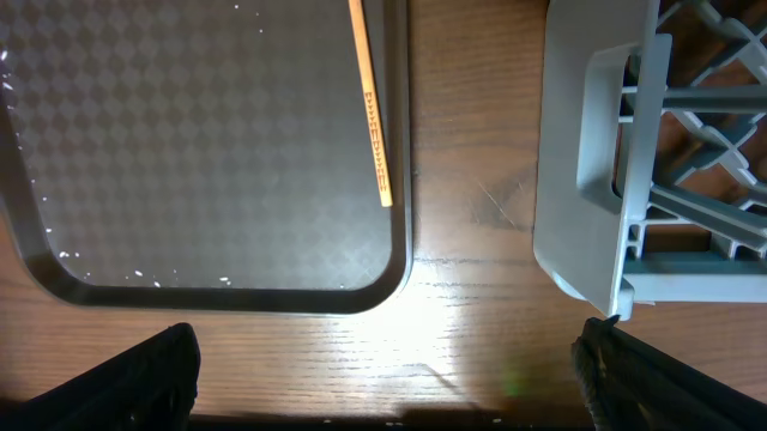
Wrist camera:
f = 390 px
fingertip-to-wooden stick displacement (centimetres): 1.4 left; 7.9 up; 18.4 forward
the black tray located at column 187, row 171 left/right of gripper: left
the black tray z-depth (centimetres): 27.0
